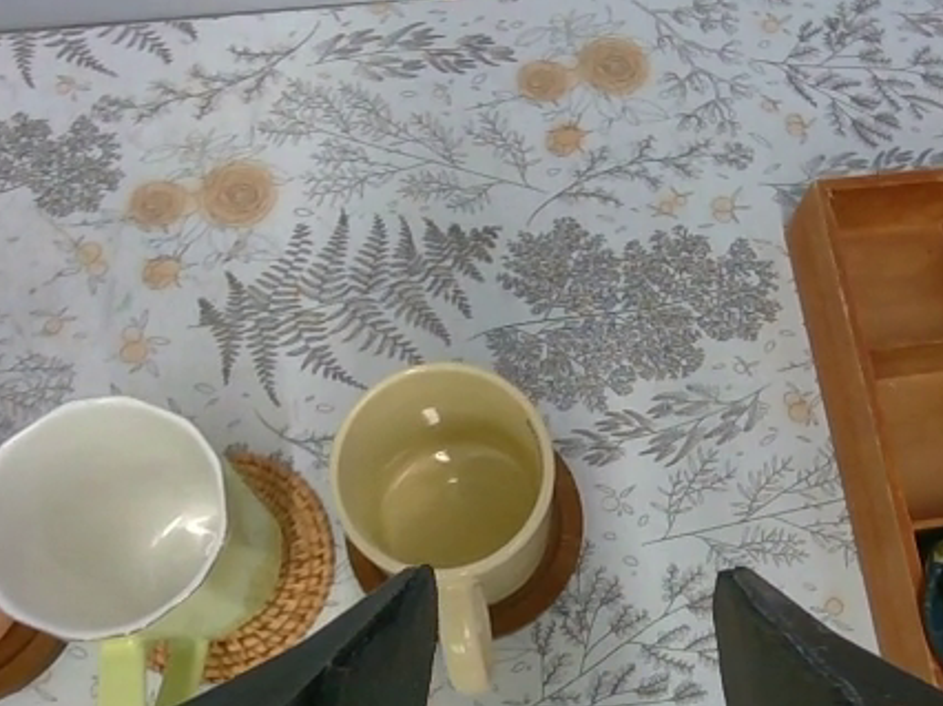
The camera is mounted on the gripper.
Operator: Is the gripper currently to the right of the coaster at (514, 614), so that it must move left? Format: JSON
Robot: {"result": true}
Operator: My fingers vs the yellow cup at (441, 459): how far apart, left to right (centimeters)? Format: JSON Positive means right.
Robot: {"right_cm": -6.4}
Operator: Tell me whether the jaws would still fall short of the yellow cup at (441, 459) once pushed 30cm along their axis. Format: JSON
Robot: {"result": false}
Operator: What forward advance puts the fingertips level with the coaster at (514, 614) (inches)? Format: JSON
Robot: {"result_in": 4.9}
